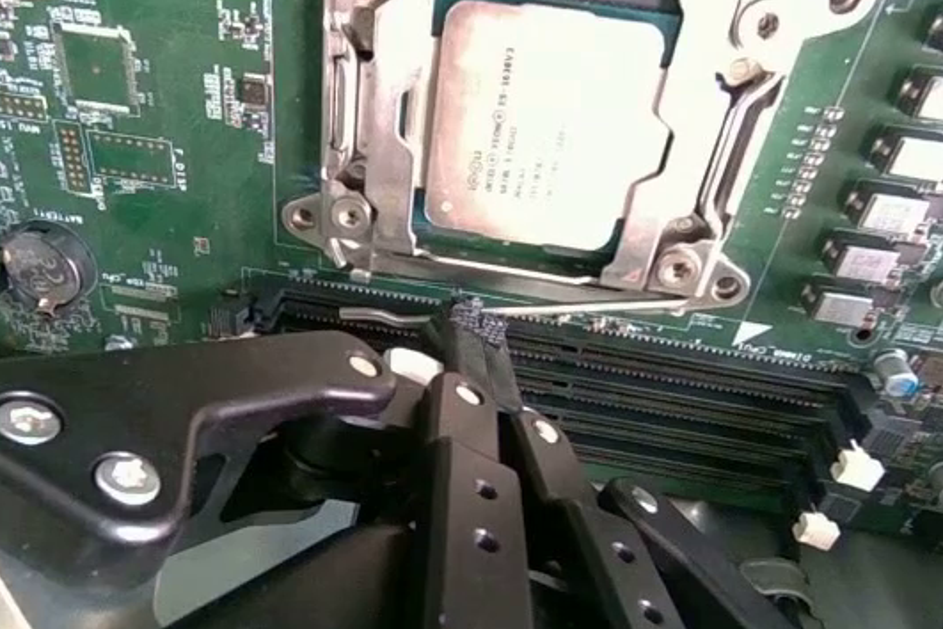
> How wide is the dull square cpu at pixel (553,128), so I know how far to open the claw? Measure in inches.
1.7
> Compute the depth of the dull square cpu at pixel (553,128) in camera coordinates. Measure in inches.
5.1
